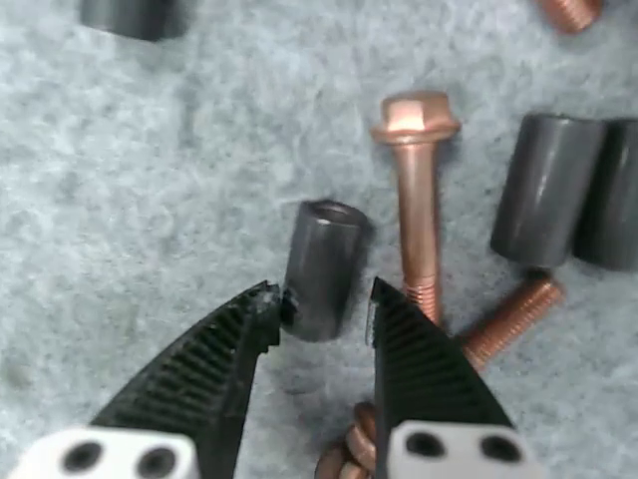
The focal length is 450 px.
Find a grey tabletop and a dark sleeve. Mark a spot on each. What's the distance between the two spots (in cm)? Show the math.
Grey tabletop: pixel (119, 200), depth ≈ 12.9 cm
Dark sleeve: pixel (322, 262), depth ≈ 11.5 cm
Gap in the image plane ≈ 6.0 cm
Depth gap = 12.9 − 11.5 = 1.4 cm
Distance = √(gap in the image plane² + depth gap²) = √(6.0² + 1.4²) = 6.2 cm
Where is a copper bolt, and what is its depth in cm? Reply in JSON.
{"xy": [414, 200], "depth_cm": 11.2}
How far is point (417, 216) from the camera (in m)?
0.113
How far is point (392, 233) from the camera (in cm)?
12.4
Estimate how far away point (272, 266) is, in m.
0.132
